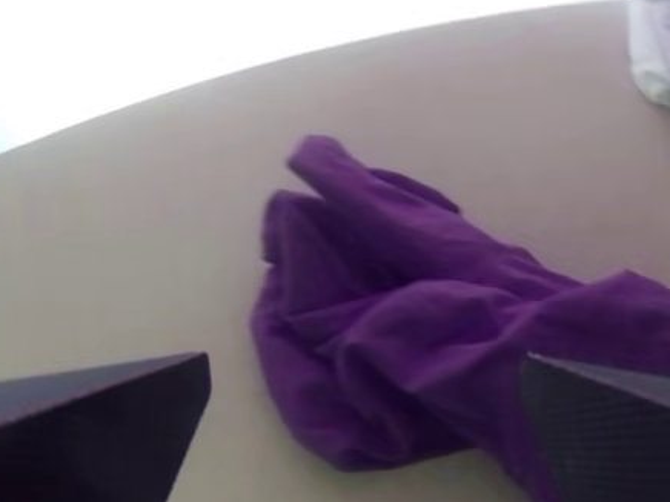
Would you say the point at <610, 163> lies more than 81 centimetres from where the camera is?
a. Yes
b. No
b
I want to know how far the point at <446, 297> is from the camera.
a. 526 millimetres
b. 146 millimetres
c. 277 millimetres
c
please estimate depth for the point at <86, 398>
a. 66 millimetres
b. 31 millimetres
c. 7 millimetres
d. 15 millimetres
a
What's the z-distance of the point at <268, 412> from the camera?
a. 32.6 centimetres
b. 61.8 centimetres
a
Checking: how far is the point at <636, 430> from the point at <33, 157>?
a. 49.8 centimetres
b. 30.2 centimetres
a
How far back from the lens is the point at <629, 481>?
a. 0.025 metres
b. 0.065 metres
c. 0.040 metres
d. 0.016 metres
b
